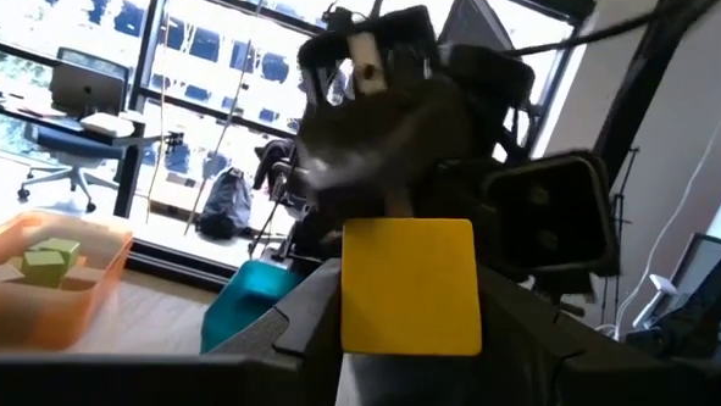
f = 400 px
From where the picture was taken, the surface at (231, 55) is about 2841 mm away.
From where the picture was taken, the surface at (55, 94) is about 1824 mm away.
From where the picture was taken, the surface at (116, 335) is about 420 mm away.
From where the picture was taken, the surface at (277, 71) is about 2856 mm away.
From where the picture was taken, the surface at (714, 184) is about 2580 mm away.
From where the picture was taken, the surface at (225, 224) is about 2638 mm away.
